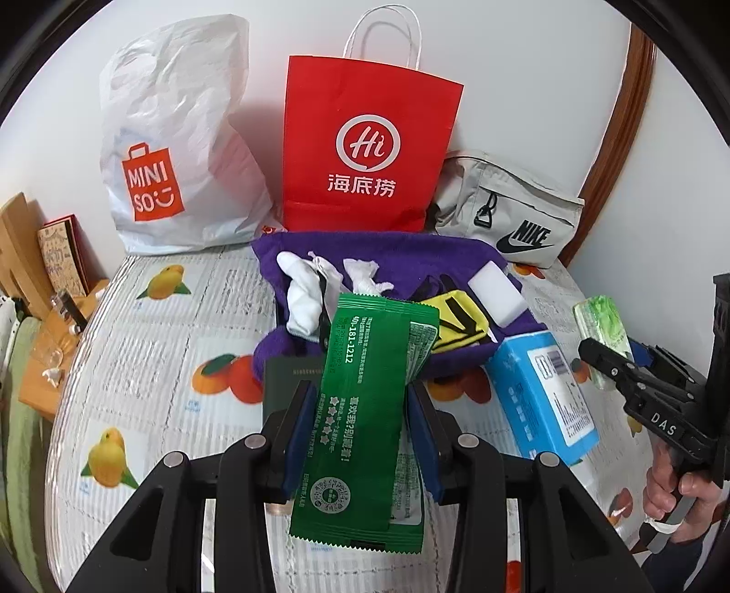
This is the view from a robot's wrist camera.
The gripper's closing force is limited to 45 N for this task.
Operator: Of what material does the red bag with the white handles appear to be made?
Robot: Paper
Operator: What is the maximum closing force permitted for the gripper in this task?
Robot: 45 N
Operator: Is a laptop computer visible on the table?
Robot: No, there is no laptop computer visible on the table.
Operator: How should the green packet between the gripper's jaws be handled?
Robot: Grip it gently to avoid tearing it.
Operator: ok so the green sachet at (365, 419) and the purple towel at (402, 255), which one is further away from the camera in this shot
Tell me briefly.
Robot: The purple towel is farther.
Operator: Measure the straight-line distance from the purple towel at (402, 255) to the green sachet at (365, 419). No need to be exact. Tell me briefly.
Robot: Roughly 34 centimetres.
